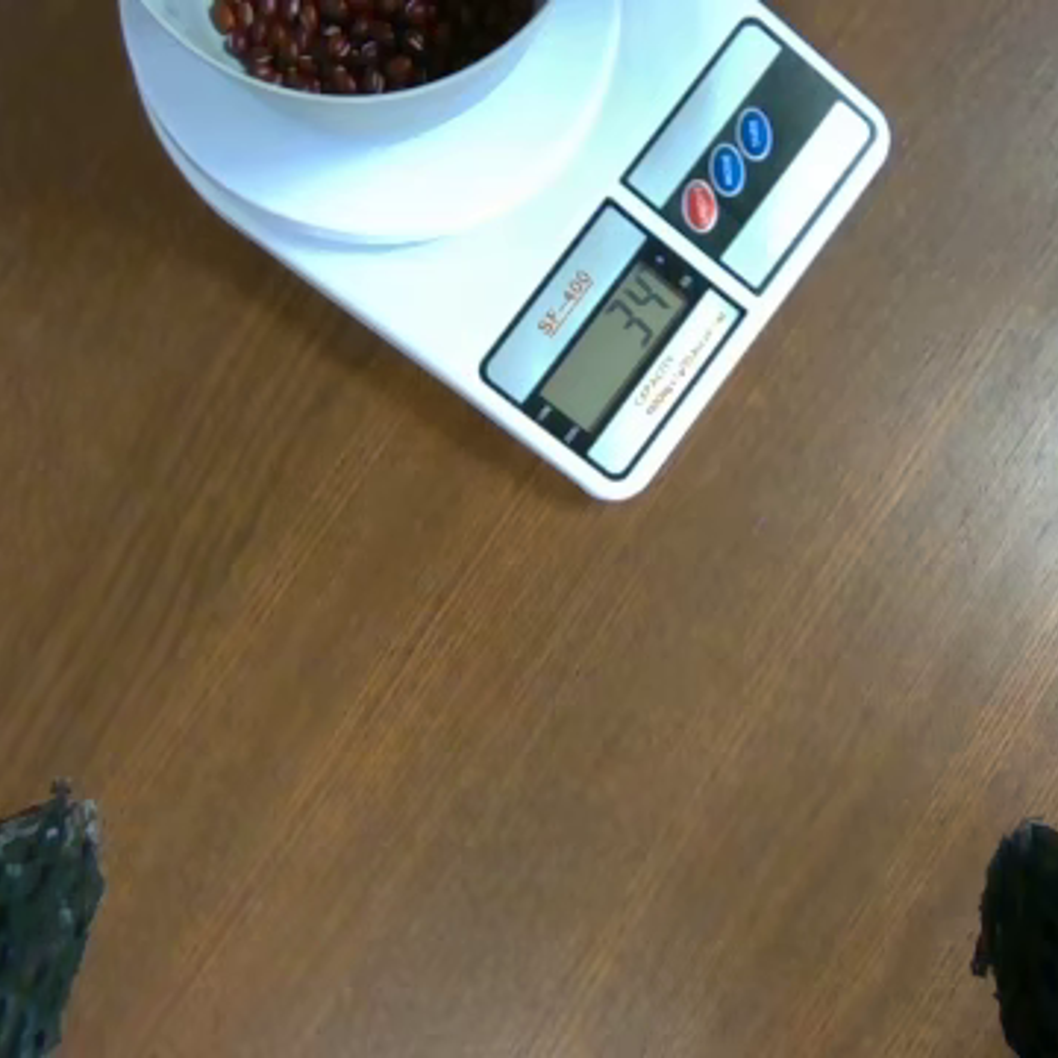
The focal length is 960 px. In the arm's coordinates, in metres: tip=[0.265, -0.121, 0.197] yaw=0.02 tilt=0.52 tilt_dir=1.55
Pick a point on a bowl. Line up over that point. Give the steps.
Bowl: pixel (395, 116)
Where the gripper would land: (538, 677)
Offset right in the image ≈ -0.038 m
Offset up in the image ≈ 0.147 m
Image right, in the arm's axes = (cos(yaw), sin(yaw)) = (cos(0.02), sin(0.02)) = (1.000, 0.020)
Image up, in the arm's axes = (-sin(yaw), cos(yaw)) = (-0.020, 1.000)
Move = offset right × image right + offset up × image up = -0.038 × (1.000, 0.020) + 0.147 × (-0.020, 1.000) = (-0.041, 0.146) m
Target = tip + move = (0.265, -0.121) + (-0.041, 0.146) = (0.224, 0.025) m
Distance to move = √((-0.041)² + 0.146²) = 0.152 m
Lined up before the move (within 0.02 m)? 0.152 ≥ 0.02, so no
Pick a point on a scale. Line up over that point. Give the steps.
Scale: pixel (571, 239)
Where the gripper would land: (538, 677)
Offset right in the image ≈ 0.008 m
Offset up in the image ≈ 0.134 m
Image right, in the arm's axes = (cos(yaw), sin(yaw)) = (cos(0.02), sin(0.02)) = (1.000, 0.020)
Image up, in the arm's axes = (-sin(yaw), cos(yaw)) = (-0.020, 1.000)
Move = offset right × image right + offset up × image up = 0.008 × (1.000, 0.020) + 0.134 × (-0.020, 1.000) = (0.005, 0.134) m
Target = tip + move = (0.265, -0.121) + (0.005, 0.134) = (0.270, 0.013) m
Distance to move = √(0.005² + 0.134²) = 0.134 m
Lined up before the move (within 0.02 m)? 0.134 ≥ 0.02, so no
